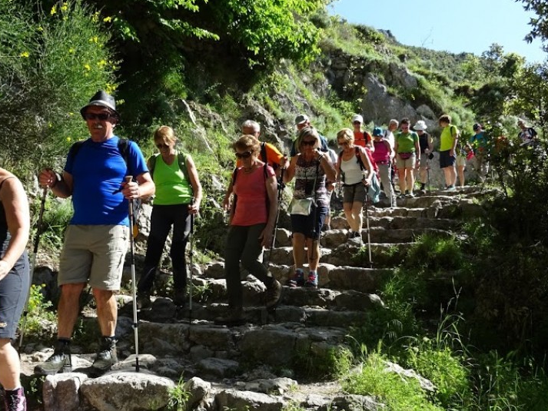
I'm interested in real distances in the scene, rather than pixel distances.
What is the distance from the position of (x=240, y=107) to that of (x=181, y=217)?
8.65 meters

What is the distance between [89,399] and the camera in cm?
407

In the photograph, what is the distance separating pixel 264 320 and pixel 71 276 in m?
2.50

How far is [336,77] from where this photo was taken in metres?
23.1

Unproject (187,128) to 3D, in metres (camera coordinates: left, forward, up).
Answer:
(2.02, 11.84, 1.81)

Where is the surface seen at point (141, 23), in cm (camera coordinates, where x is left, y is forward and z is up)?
(298, 1128, 409)

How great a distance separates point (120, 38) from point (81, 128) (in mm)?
4028

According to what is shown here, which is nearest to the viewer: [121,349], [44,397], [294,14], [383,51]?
[44,397]

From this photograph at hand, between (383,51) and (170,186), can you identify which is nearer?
(170,186)

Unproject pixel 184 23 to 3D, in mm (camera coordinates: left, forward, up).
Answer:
(2029, 11460, 4146)

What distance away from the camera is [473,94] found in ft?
91.2

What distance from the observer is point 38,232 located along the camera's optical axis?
4.89 meters

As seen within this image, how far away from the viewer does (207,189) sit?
10192mm

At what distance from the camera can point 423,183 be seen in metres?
14.6

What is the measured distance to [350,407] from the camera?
3808 mm

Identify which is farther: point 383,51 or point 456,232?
point 383,51

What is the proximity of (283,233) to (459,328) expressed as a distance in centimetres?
436

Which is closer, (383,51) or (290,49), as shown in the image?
(290,49)

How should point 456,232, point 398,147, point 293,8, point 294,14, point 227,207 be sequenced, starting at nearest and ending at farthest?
point 227,207 < point 456,232 < point 398,147 < point 293,8 < point 294,14

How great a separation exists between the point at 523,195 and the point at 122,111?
8.04 meters

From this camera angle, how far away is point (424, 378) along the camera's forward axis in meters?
4.54

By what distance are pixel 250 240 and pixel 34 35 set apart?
17.7 feet

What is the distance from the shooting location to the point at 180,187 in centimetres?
626
